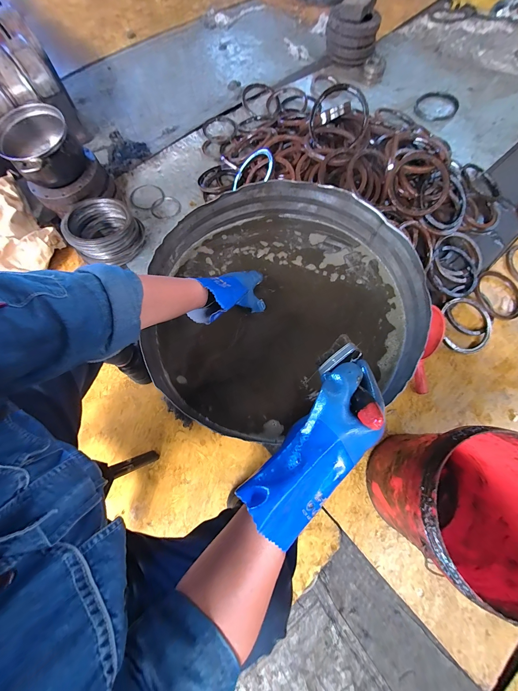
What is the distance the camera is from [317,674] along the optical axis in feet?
1.98

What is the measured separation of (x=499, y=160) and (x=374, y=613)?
1688mm

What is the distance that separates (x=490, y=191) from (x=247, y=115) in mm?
1095

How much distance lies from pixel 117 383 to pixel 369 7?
2043 millimetres

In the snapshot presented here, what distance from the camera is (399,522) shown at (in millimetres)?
566

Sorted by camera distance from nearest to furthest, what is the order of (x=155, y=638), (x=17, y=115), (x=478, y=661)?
(x=155, y=638) → (x=478, y=661) → (x=17, y=115)

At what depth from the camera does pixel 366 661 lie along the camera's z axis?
0.60 metres

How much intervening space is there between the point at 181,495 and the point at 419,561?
65.4 centimetres

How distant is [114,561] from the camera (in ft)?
0.73

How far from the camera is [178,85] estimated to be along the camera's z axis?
1308mm

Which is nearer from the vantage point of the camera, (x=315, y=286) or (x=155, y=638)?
(x=155, y=638)

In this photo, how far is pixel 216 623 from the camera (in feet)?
0.79

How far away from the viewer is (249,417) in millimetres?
512

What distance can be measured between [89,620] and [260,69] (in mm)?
2018

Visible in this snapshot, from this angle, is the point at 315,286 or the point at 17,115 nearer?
the point at 315,286

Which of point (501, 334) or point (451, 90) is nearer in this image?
point (501, 334)

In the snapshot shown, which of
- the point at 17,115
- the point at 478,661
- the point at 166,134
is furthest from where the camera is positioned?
the point at 166,134

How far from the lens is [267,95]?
1.19m

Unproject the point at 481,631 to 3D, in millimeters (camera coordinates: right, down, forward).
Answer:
(525, 674, 607)

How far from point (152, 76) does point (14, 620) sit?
2.00 metres

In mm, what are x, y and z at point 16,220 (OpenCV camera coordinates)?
(-834, -431, 887)

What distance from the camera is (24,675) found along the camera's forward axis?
15.5 cm

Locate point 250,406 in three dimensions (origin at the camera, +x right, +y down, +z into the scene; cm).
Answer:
(-1.7, 12.9, 54.6)
